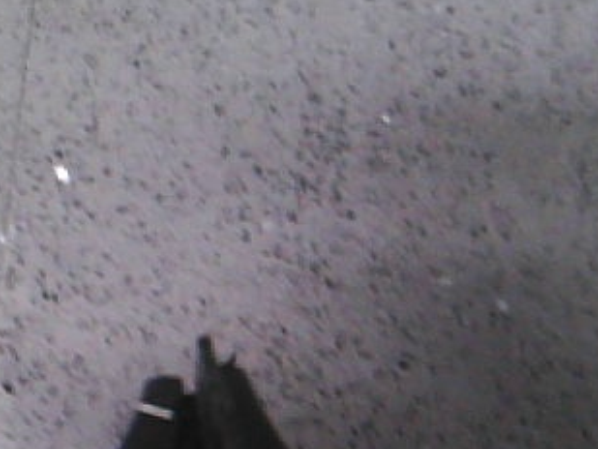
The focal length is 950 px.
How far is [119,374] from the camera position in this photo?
0.232 m

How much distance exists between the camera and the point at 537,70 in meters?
0.249

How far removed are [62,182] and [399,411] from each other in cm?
10.1

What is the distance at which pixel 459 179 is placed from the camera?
24.3 cm

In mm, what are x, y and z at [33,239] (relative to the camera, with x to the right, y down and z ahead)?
(-68, 4, 238)

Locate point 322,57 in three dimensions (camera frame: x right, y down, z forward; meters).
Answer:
(0.006, -0.043, 0.248)

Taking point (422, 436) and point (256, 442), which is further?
point (422, 436)

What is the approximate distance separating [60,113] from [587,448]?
15.1cm

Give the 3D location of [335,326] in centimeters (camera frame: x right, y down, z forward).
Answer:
(0.9, 2.5, 23.6)

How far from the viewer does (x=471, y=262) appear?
0.240m

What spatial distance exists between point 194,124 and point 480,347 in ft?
0.292

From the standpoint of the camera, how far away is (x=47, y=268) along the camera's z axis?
0.777ft

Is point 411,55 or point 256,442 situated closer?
point 256,442

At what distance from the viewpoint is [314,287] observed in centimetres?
23.8

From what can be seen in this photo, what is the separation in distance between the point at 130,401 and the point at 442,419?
74 millimetres

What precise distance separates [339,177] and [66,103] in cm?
7.4

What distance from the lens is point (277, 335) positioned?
0.235 m

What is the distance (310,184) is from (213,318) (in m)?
0.041

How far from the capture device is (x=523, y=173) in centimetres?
24.4

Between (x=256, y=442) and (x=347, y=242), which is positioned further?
(x=347, y=242)

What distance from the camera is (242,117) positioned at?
245 mm
